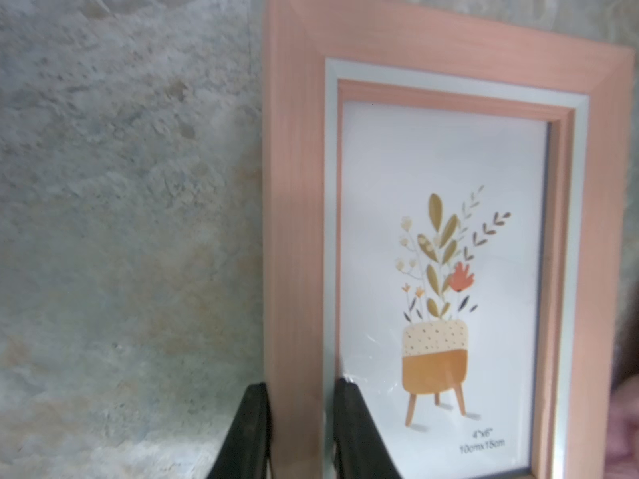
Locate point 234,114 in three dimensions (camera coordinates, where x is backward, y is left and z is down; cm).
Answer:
(-9.7, 3.1, -4.3)

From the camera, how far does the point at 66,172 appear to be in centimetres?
8.6

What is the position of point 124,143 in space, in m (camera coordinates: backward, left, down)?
(-0.089, 0.069, -0.032)

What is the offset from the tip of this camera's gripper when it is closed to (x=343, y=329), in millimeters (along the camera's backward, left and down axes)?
(-6, -16, -20)

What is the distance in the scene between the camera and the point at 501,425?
120 mm

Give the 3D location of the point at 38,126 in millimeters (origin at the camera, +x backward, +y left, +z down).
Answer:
(-83, 94, -36)

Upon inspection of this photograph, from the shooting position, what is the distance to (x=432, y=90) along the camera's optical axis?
95 mm

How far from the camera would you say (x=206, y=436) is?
101mm

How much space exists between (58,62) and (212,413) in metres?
0.128

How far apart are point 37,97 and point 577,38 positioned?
7.64 inches

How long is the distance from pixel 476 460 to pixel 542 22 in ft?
0.575

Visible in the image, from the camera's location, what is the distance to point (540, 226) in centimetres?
11.9

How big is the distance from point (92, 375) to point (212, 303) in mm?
48

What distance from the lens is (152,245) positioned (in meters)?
0.093

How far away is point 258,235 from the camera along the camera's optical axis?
0.101 metres

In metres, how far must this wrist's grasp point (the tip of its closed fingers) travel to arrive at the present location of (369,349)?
0.030

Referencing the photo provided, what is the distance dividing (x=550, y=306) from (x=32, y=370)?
0.199m

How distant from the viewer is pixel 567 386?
120 mm

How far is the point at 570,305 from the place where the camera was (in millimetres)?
118

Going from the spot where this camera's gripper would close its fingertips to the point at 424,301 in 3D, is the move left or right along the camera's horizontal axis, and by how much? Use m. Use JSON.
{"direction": "right", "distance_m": 0.048}

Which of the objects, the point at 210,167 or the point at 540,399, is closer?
the point at 210,167

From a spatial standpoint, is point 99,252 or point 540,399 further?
point 540,399

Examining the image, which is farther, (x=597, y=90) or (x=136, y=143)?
(x=597, y=90)

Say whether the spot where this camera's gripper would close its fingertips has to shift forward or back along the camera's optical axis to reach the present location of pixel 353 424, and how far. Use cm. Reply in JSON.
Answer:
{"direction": "back", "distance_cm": 2.3}

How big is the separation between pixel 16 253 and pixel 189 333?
6.3 centimetres
